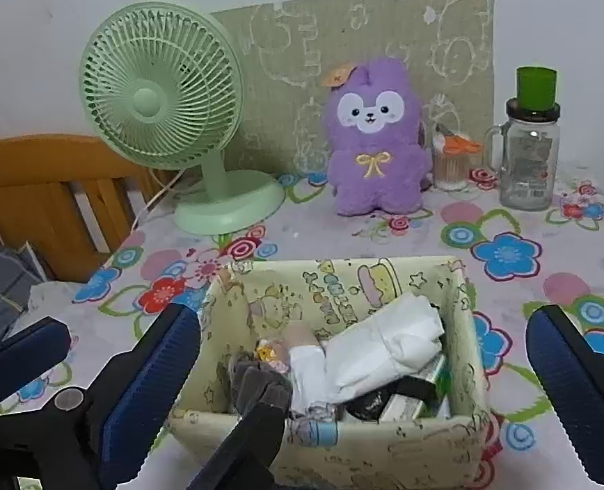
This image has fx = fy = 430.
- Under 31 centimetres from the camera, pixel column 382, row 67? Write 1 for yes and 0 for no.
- 0
